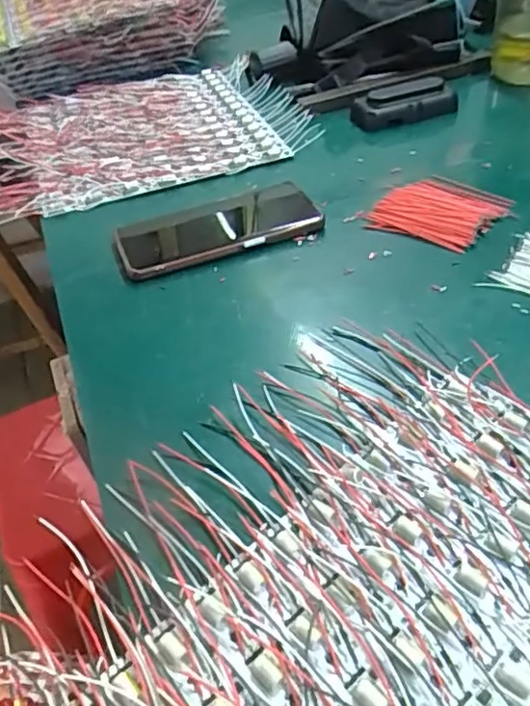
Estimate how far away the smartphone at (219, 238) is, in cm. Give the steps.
Edge pixels: (117, 259), (314, 204)
Actual size parallel to the image plane ≈ 16.9 cm
Size in the image = √((314 - 117)² + (259 - 204)²) = 205 px
Focal length ≈ 610 px
Distance = focal length · actual size / size in the image = 610 · 16.9 / 205 = 50.3 cm
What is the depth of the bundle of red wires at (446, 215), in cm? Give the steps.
Edge pixels: (364, 219), (511, 202)
Actual size parallel to the image plane ≈ 11.9 cm
Size in the image = √((511 - 364)² + (219 - 202)²) = 148 px
Distance = focal length · actual size / size in the image = 610 · 11.9 / 148 = 49.0 cm
